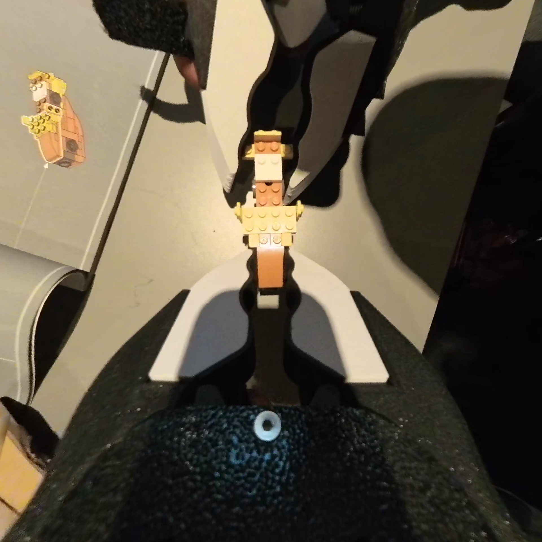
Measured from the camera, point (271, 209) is 13.4 centimeters away.
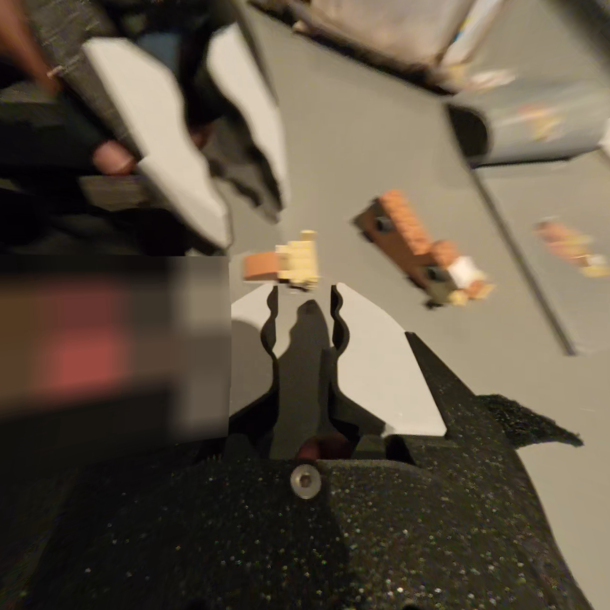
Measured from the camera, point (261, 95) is 14.8 centimeters away.
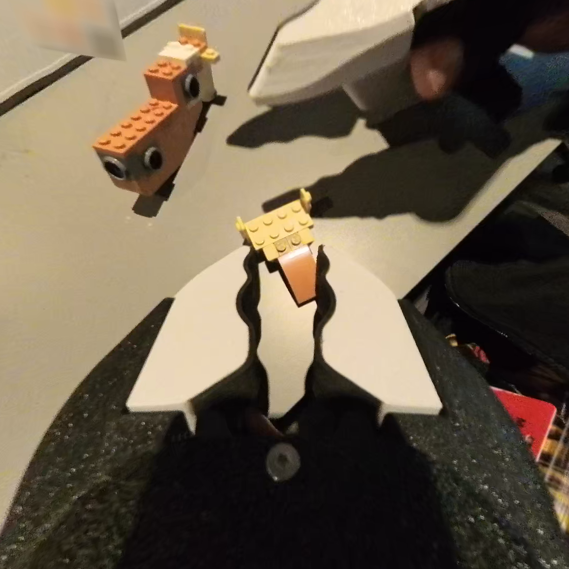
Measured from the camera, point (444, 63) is 8.8 centimeters away.
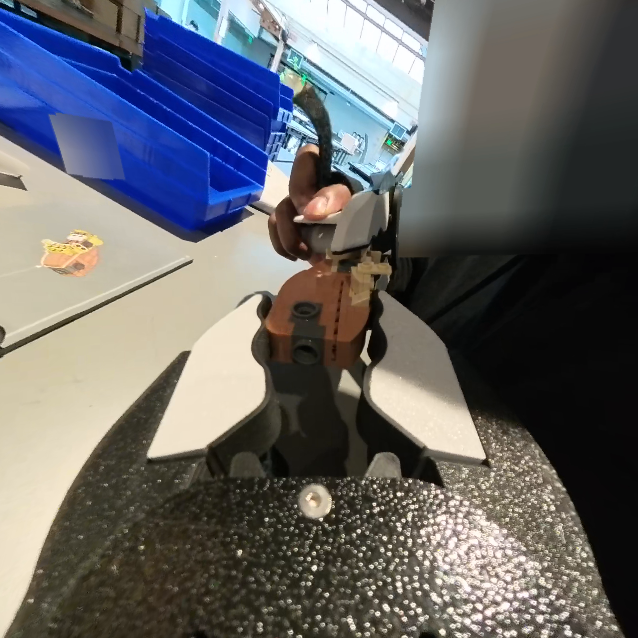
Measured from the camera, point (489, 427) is 6.7 centimeters away.
